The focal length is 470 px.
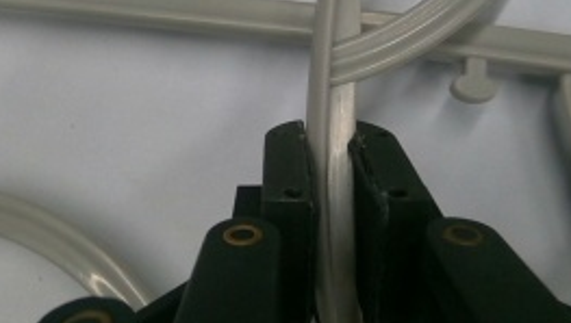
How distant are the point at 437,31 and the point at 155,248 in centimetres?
8.0

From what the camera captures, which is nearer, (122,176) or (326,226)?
(326,226)

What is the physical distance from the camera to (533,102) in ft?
0.39

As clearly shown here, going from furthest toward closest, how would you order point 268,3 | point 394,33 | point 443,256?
point 268,3 → point 394,33 → point 443,256

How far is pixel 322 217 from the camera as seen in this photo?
0.268 feet

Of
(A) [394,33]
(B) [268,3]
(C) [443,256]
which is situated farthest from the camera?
(B) [268,3]

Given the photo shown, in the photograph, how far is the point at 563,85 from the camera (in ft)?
0.36

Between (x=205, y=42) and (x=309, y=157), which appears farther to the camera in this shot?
(x=205, y=42)

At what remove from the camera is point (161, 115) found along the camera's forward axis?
0.392 feet

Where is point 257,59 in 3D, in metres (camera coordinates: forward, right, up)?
(0.122, -0.007, 0.027)

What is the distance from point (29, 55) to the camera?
0.12 metres

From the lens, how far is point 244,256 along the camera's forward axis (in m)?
0.06

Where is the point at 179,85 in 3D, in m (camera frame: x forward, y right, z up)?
(0.121, -0.028, 0.020)

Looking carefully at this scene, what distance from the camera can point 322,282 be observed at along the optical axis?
0.08 metres

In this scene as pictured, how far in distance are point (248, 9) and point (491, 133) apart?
0.222ft

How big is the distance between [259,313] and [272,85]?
0.247 ft

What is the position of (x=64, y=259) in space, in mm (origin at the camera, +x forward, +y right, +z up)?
(110, -52, -23)

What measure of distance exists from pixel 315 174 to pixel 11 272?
3.19 inches

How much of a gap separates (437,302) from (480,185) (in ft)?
0.19

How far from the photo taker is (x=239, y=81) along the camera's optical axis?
0.12 meters

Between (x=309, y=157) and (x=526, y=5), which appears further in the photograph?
(x=526, y=5)

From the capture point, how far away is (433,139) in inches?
4.61

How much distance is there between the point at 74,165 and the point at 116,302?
6.6 centimetres
